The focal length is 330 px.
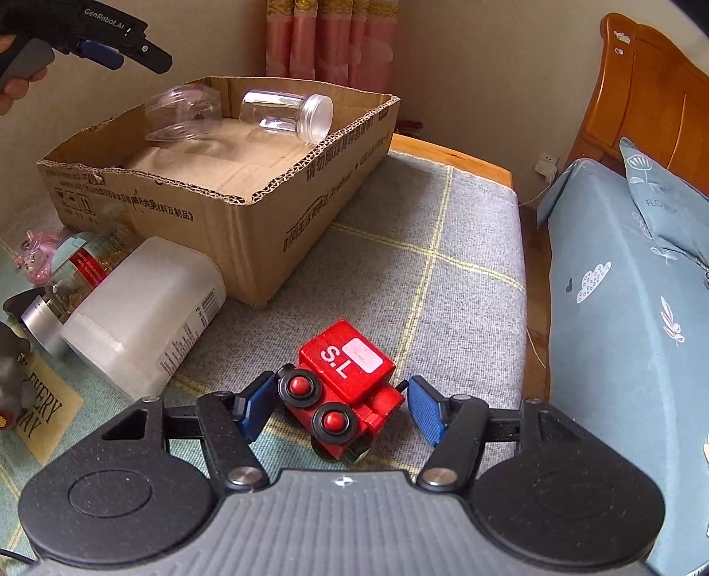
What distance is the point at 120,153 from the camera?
0.868ft

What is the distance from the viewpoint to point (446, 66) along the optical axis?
3.140 ft

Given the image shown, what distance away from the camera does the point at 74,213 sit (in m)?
0.202

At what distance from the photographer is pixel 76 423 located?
5.21 inches

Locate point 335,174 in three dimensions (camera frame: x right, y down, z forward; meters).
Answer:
(-0.005, -0.086, 0.209)

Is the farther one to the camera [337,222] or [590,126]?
[590,126]

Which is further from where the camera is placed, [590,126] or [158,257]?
[590,126]

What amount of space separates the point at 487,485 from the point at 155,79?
63.6 centimetres

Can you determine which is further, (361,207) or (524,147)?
(524,147)

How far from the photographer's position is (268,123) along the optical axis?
0.301 metres

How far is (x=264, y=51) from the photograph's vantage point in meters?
0.605

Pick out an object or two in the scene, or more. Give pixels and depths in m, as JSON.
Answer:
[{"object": "grey checked cloth", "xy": [443, 266], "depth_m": 0.230}, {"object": "white translucent plastic canister", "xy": [142, 310], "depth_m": 0.139}]

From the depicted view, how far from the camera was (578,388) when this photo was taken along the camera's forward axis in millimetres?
513

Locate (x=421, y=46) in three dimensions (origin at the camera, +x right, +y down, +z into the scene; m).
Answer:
(0.294, -0.964, 0.932)

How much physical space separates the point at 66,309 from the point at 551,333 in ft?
2.967

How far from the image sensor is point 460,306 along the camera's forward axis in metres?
0.208

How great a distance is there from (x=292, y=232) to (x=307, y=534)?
0.161 meters

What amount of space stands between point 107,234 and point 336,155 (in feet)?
0.523
